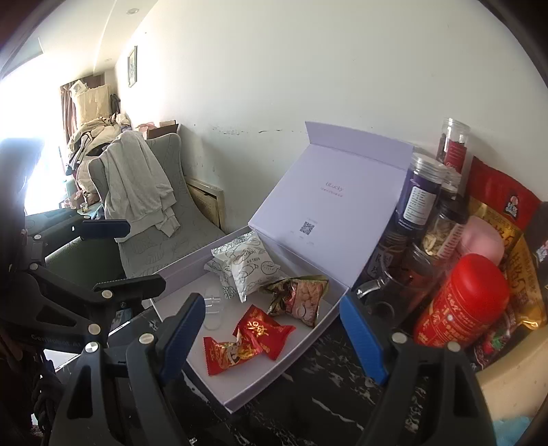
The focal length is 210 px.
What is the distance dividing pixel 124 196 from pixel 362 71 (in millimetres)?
876

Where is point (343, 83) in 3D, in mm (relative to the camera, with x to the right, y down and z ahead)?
(167, -358, 374)

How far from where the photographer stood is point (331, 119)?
1.450 ft

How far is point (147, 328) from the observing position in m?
0.270

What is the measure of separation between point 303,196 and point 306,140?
24.3cm

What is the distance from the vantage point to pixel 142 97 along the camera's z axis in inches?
45.12

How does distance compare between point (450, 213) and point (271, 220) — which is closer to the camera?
point (450, 213)

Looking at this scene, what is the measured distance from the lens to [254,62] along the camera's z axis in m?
0.489

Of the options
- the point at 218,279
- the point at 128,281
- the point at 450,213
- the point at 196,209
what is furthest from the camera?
the point at 196,209

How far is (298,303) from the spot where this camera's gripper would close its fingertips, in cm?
15.2

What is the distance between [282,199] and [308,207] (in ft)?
0.184

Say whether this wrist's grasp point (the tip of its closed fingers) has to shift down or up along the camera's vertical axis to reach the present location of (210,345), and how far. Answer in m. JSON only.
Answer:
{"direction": "down", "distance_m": 0.106}

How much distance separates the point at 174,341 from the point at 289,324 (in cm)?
23.9

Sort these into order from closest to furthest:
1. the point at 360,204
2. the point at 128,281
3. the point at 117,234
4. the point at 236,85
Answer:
the point at 128,281, the point at 117,234, the point at 360,204, the point at 236,85

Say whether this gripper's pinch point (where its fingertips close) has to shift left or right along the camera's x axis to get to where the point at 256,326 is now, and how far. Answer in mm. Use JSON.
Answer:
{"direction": "left", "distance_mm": 22}

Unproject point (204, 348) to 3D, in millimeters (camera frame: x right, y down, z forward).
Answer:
(-88, 146, 240)

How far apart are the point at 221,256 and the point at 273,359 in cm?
16.2

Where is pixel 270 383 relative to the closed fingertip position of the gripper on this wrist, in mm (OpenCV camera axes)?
(-4, 144, 87)

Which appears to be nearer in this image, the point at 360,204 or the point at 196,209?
the point at 360,204

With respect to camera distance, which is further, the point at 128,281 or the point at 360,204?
the point at 360,204

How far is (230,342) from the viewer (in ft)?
0.860

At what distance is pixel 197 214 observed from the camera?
3.094 feet

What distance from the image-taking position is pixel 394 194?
0.967 feet

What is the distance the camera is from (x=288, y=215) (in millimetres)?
367

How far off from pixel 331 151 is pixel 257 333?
354mm

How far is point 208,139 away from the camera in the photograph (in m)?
0.816

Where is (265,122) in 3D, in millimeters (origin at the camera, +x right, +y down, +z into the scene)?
(-19, -352, 581)
